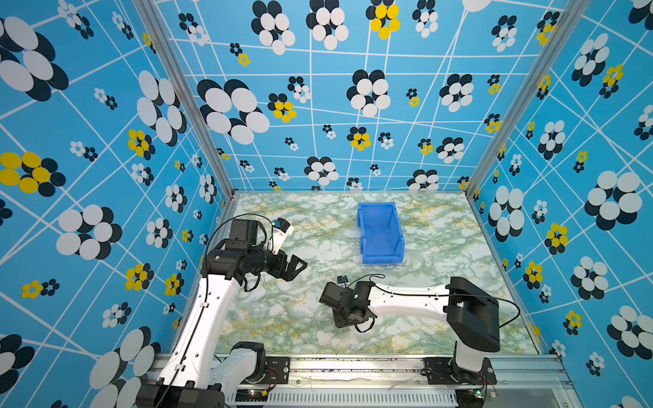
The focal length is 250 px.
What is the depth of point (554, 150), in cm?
78.9
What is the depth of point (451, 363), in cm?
74.1
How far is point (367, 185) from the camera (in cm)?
125.3
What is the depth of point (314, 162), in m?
1.15
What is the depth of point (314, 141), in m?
1.06
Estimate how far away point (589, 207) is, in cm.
68.4
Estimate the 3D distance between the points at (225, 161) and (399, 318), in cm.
96.4
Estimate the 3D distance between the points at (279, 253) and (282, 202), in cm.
57.9
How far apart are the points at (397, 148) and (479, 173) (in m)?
0.40
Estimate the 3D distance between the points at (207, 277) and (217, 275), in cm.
2.0
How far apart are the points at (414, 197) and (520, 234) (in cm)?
44.0
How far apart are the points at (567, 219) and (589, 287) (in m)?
0.19
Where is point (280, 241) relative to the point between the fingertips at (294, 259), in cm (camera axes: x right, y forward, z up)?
-2.4, -8.3, 6.1
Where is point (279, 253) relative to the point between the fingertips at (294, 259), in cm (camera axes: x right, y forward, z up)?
-2.4, -10.0, 3.4
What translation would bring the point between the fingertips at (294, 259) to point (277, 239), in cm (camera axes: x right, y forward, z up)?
-3.2, -8.2, 6.8
